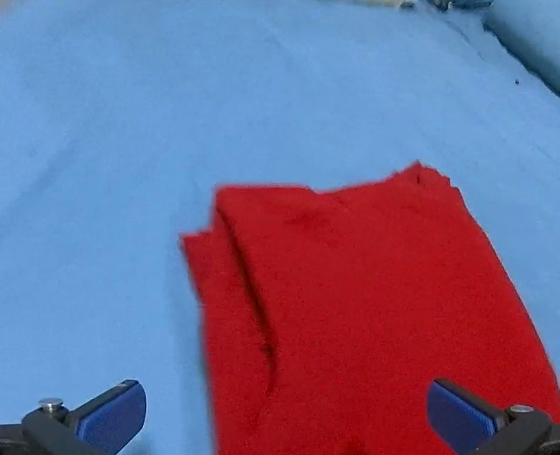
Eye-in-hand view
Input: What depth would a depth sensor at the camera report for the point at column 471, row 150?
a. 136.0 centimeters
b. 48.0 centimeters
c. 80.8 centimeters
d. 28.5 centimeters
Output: b.
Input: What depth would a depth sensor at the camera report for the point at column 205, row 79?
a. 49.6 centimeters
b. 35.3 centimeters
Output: a.
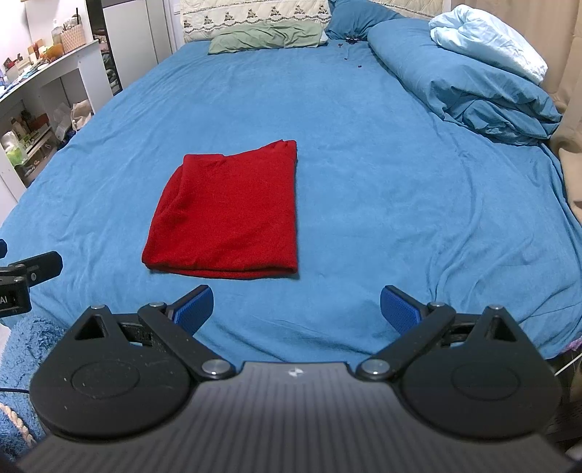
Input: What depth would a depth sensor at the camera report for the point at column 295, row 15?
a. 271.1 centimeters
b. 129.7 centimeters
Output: b.
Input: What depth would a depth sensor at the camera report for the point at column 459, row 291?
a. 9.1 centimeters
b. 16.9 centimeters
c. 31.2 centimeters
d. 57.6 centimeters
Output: c.
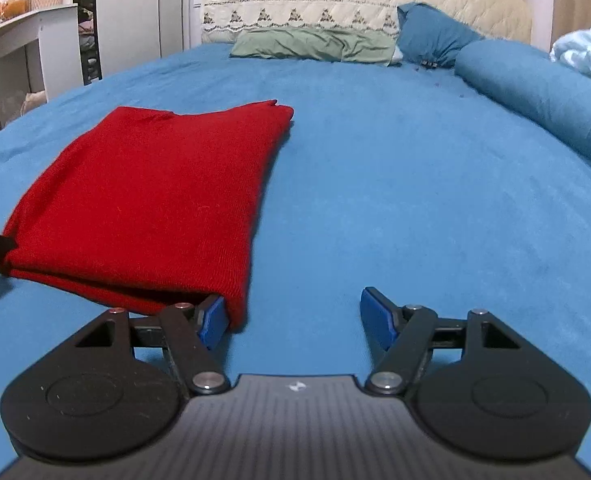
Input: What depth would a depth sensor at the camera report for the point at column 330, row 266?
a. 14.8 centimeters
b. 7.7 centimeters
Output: a.
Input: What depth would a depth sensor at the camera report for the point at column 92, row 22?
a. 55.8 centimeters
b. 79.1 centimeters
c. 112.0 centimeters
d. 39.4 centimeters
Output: b.
